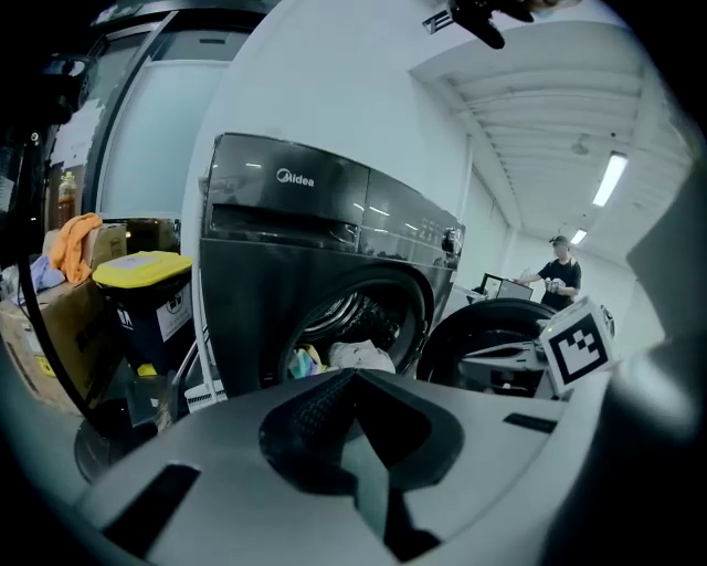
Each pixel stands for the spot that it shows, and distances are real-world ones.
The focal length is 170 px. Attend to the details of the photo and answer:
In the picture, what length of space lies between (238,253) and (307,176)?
0.129m

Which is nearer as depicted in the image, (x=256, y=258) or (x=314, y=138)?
(x=256, y=258)

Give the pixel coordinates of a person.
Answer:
[561, 275]

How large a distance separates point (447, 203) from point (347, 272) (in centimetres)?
178.8

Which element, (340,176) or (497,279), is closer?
(340,176)

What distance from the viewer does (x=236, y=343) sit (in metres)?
0.214

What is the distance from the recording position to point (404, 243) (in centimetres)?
29.6

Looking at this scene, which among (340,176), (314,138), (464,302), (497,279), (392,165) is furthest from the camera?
(497,279)

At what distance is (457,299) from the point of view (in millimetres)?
1324

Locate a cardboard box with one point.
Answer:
(67, 333)

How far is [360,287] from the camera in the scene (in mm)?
287

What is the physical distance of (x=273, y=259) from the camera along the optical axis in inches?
7.86

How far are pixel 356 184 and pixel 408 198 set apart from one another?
110mm

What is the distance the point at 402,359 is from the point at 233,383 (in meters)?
0.479

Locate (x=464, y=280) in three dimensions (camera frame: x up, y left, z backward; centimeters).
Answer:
(9.7, -194.3, -250.1)

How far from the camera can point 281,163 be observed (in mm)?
165

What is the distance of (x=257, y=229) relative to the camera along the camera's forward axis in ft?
0.591

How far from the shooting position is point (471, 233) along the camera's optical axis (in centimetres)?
216.4

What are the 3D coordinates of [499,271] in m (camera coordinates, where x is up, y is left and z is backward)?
(0.423, -4.337, -3.854)
